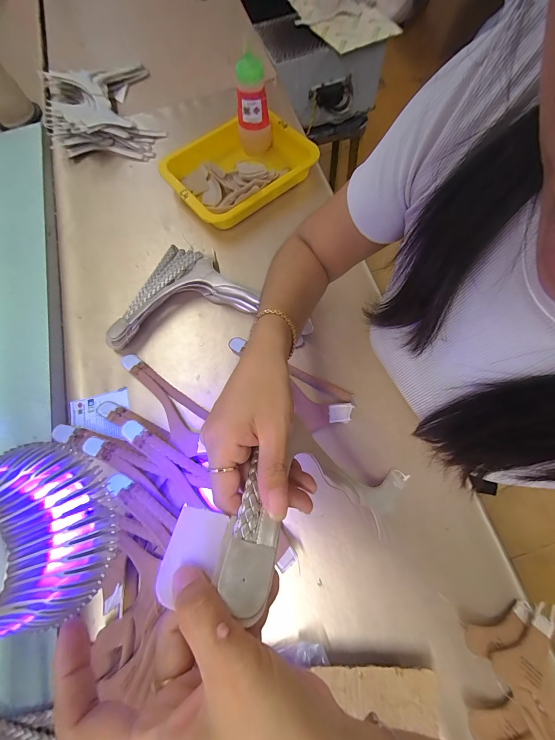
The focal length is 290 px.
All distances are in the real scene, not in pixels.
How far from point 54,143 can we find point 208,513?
78.8cm

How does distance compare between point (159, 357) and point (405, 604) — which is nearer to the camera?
point (405, 604)

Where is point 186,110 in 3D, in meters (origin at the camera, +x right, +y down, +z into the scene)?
(-0.197, -0.563, 0.632)

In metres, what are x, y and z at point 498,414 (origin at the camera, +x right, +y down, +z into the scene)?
(0.160, 0.032, 0.211)

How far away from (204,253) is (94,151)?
35.9 centimetres

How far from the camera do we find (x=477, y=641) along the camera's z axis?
1.066 feet

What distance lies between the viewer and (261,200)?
0.511 metres

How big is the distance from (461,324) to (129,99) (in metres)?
0.910

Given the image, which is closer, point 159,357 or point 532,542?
point 159,357

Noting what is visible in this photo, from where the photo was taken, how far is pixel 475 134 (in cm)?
18.3

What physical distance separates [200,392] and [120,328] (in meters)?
0.156

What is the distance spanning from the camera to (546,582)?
0.953 m

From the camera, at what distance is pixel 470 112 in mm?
181

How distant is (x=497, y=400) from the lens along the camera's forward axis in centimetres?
21.1

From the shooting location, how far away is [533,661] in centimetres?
32.0

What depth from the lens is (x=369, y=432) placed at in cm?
41.6

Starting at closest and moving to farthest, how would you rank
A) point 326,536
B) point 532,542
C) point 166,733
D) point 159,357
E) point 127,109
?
1. point 166,733
2. point 326,536
3. point 159,357
4. point 127,109
5. point 532,542

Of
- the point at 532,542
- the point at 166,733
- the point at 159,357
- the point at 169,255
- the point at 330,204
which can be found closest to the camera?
the point at 166,733

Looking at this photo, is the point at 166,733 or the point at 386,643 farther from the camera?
the point at 386,643

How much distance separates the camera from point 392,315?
27.4 centimetres

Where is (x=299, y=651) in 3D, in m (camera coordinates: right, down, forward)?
(0.024, 0.316, 0.327)

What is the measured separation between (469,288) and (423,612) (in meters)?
0.370

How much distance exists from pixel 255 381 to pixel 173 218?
1.564ft
